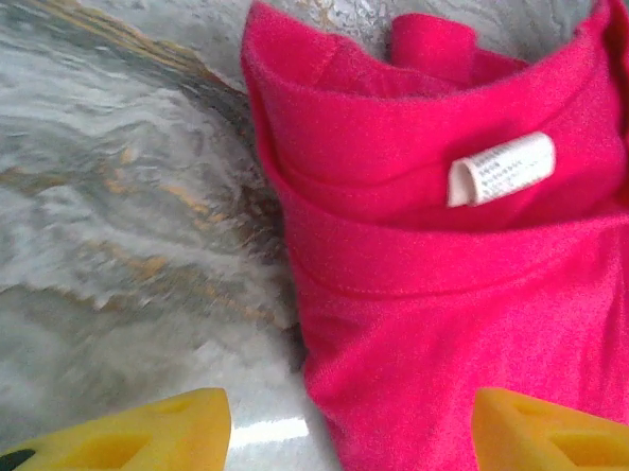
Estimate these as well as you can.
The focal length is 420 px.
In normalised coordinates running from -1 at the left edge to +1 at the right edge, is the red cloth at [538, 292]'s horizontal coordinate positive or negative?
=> positive
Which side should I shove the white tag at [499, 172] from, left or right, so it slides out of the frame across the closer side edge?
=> left
